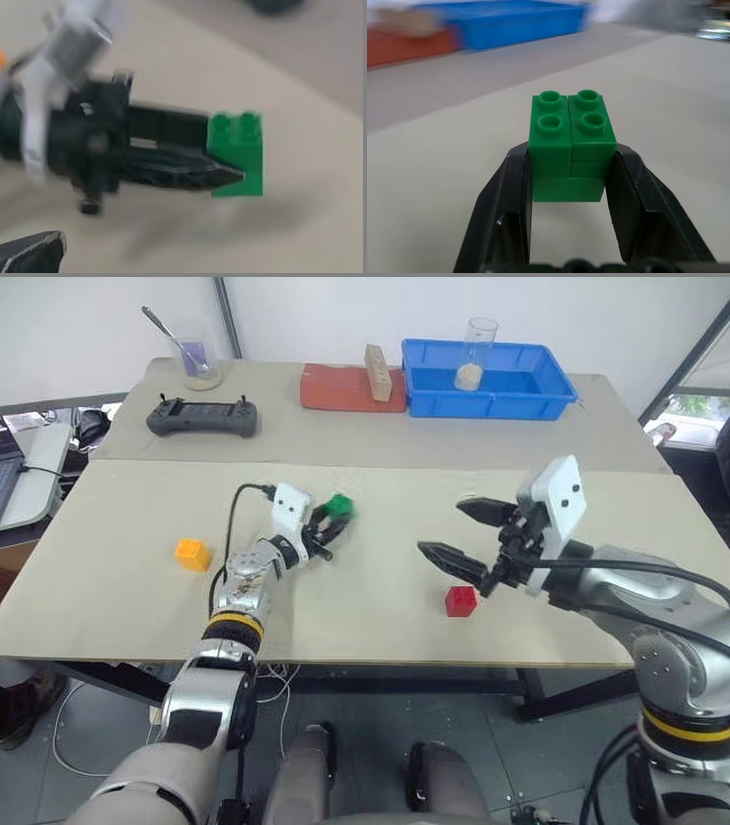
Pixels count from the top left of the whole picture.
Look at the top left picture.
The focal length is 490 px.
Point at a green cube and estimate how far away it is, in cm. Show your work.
Location: (237, 152)
Opposite edges: (209, 154), (262, 154)
Span in pixels = 262 - 209 = 53 px
Actual span ≈ 3.1 cm
Distance from the camera = focal length * actual span / span in pixels = 490 * 3.1 / 53 = 28.7 cm
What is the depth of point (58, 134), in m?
0.261
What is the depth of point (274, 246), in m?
0.300
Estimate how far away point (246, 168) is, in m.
0.288
